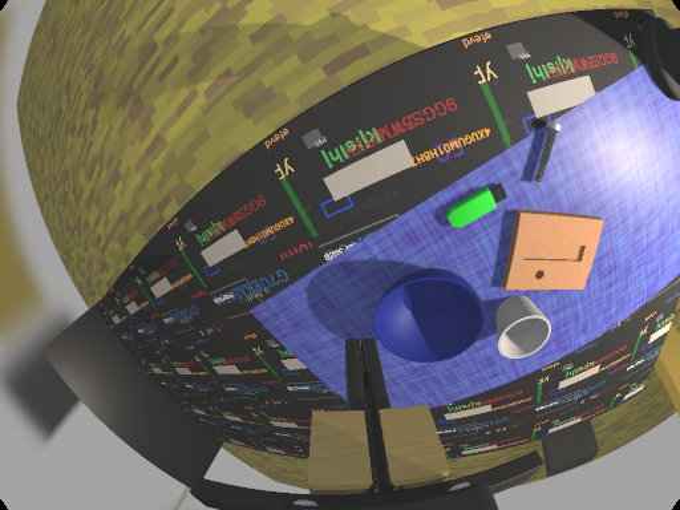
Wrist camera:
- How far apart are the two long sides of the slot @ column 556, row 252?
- 1.7 centimeters.
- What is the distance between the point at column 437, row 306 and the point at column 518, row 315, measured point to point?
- 8.0 centimeters.
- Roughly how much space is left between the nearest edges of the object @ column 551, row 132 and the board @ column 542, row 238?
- 2.5 centimeters.
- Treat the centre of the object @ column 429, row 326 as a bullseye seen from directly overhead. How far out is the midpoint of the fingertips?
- 7.5 centimeters.
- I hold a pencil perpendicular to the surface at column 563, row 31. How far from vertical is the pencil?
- 0°.
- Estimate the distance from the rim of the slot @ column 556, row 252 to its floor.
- 0.4 centimeters.
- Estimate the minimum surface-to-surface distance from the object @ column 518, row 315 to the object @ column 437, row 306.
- 2.4 centimeters.
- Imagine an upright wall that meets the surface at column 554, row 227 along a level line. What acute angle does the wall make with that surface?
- 90°.
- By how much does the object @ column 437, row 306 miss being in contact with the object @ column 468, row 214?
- 3.5 centimeters.
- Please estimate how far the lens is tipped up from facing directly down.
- 31°.
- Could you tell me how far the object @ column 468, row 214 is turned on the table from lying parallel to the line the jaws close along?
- 38°.
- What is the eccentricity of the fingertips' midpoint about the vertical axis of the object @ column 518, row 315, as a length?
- 16.0 centimeters.
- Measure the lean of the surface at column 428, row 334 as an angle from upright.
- 36°.
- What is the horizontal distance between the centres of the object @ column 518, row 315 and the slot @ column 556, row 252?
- 7.8 centimeters.
